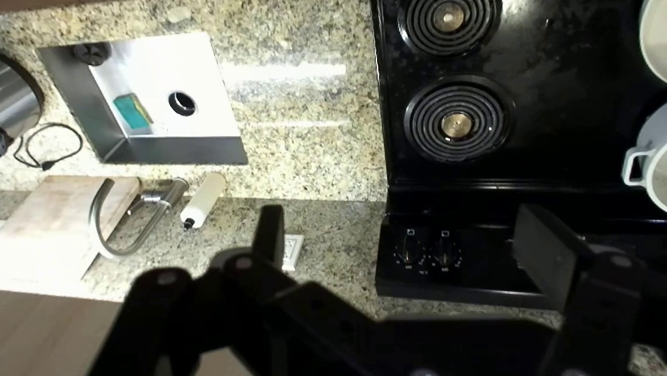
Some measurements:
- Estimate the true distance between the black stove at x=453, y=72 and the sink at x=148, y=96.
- ~88.9 centimetres
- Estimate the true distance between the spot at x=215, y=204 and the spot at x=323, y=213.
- ~36.9 centimetres
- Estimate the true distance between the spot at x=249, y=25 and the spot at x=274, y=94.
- ~18.0 centimetres
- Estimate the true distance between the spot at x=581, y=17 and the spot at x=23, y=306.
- ~108.7 centimetres
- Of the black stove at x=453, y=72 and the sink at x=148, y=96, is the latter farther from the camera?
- yes
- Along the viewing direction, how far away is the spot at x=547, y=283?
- ~14.2 centimetres
